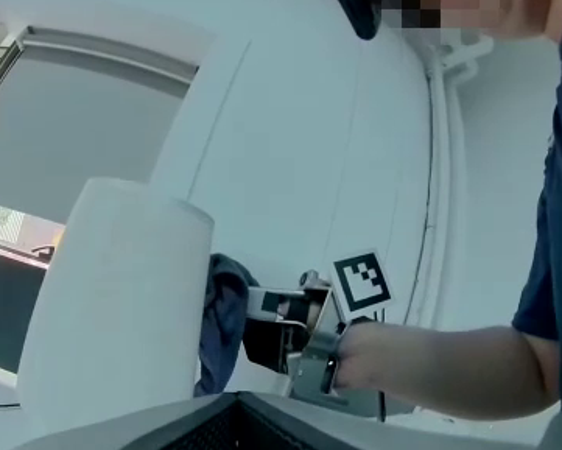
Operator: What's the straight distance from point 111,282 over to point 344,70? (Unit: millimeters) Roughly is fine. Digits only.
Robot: 1120
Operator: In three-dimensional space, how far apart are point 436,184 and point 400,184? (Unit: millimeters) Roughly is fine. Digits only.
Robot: 278
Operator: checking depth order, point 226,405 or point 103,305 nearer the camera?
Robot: point 226,405
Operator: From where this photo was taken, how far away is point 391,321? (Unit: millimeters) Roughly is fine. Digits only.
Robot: 866
